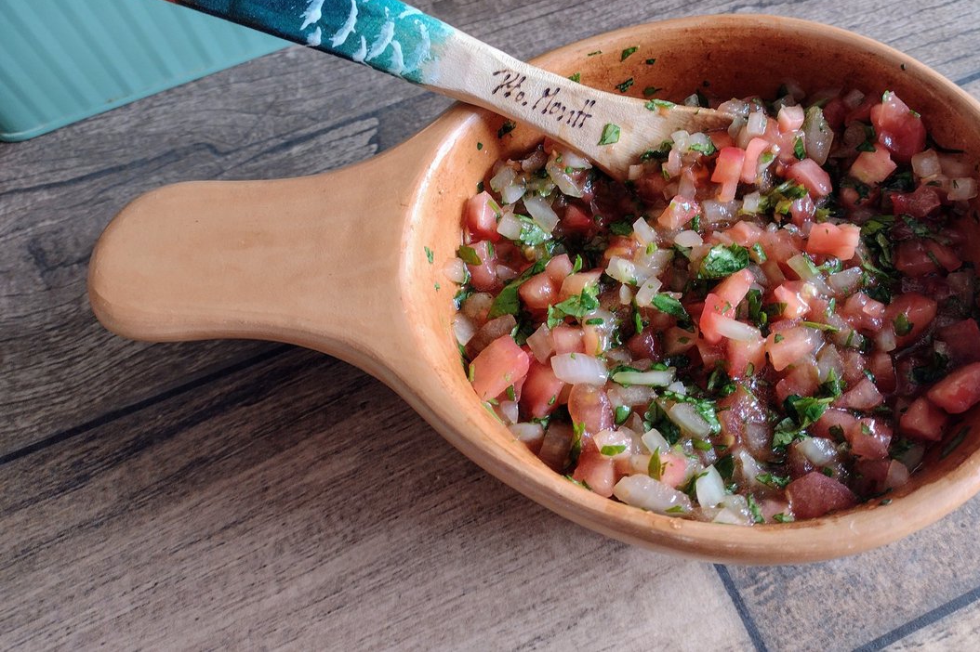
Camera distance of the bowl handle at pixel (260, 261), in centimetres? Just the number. 31.2
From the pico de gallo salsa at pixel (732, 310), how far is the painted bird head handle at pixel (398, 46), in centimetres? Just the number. 10.5
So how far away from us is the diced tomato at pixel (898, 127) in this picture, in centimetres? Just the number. 34.2
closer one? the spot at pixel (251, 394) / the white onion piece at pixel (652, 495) white onion piece at pixel (652, 495)
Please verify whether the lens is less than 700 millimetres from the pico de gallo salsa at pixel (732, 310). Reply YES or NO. YES
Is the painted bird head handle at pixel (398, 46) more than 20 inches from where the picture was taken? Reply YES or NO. NO
